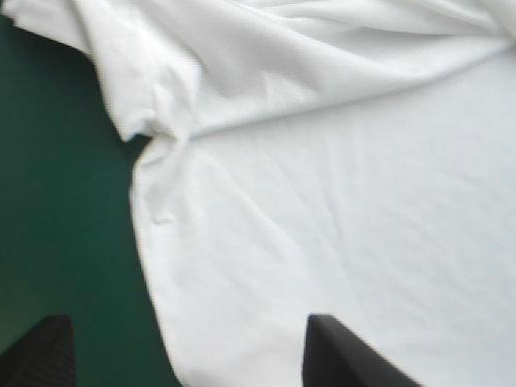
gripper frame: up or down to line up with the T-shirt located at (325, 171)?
down
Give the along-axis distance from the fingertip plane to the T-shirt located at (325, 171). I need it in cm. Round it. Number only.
23
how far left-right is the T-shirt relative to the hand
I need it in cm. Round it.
right by 10
